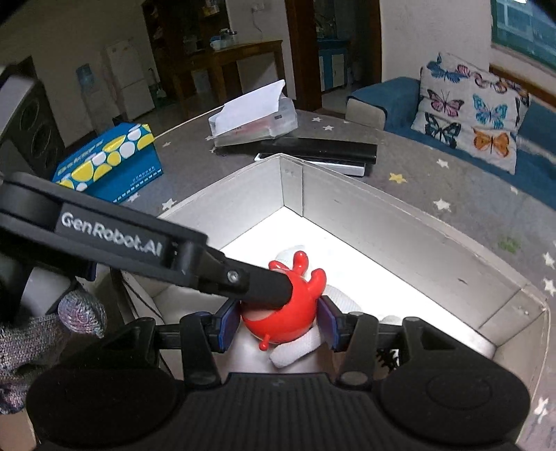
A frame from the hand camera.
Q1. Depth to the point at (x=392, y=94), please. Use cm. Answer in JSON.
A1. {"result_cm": 102.6}

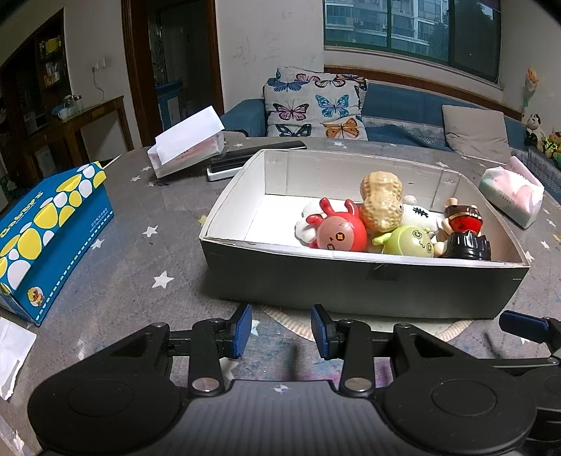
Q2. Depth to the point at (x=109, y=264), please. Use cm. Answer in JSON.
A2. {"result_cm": 27.5}

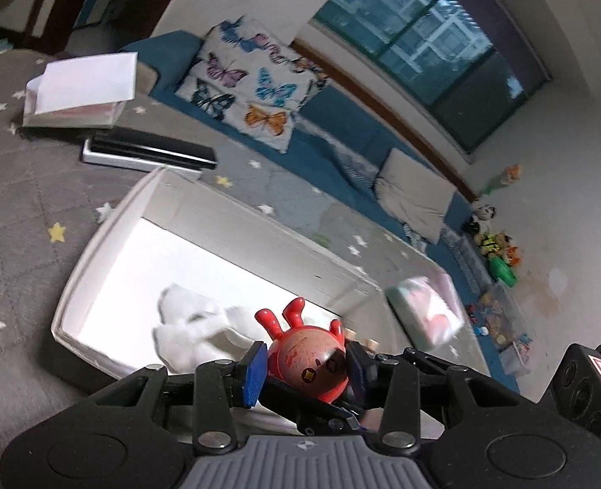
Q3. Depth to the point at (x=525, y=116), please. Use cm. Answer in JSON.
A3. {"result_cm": 238.0}

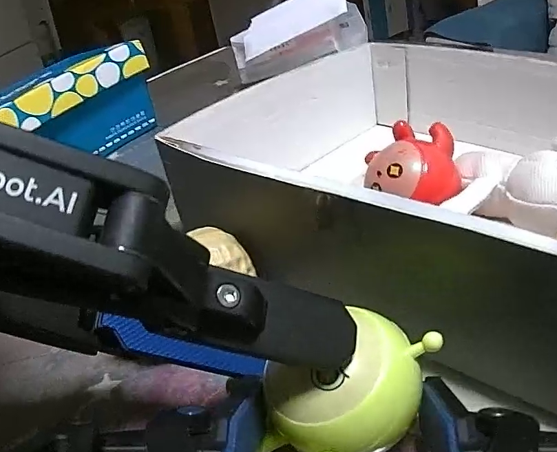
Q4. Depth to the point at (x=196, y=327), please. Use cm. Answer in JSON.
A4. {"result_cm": 11.3}

